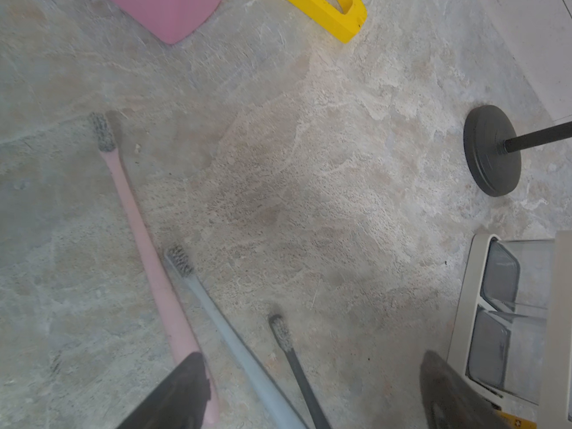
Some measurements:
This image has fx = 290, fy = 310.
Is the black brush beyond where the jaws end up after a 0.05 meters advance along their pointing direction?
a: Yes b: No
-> a
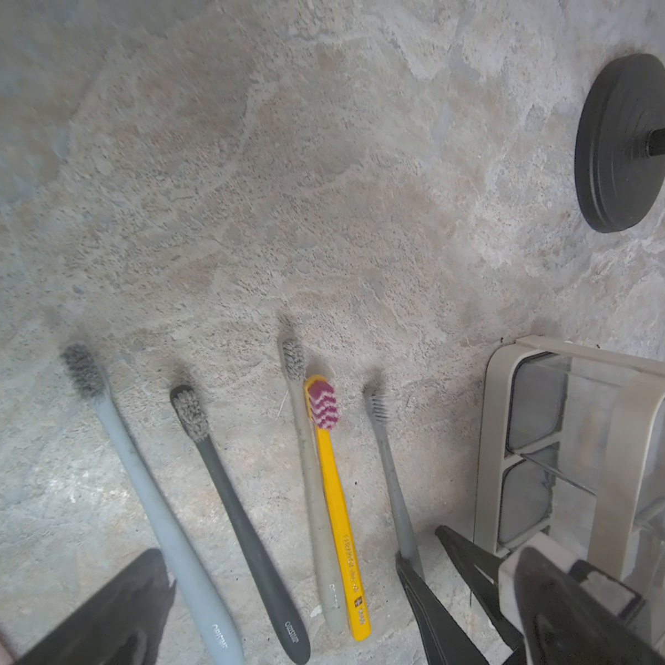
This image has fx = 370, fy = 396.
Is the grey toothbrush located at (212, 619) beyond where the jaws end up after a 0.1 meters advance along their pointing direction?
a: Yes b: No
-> b
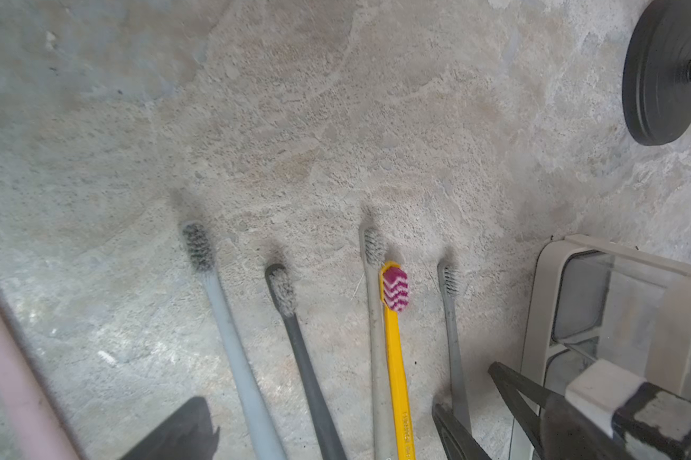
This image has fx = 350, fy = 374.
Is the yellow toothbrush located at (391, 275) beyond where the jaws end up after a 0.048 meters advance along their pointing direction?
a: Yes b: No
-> a
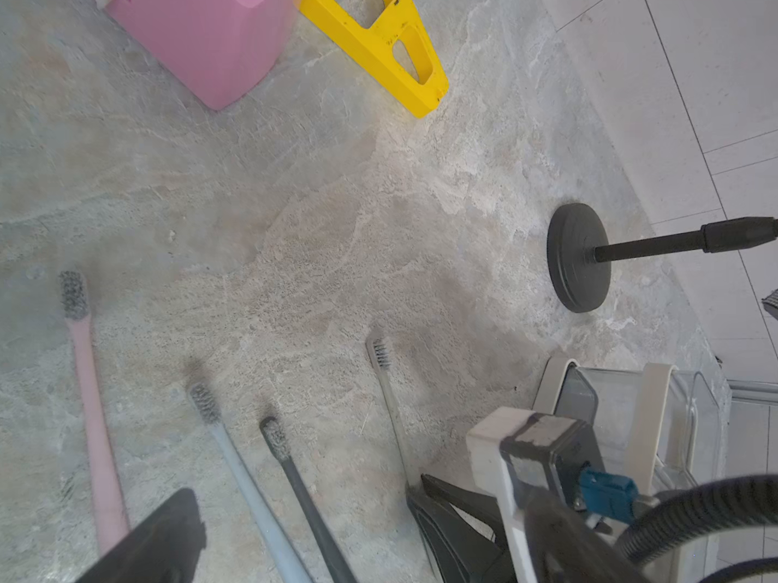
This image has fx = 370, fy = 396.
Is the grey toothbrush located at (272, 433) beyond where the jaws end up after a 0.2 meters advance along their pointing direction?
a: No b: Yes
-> a
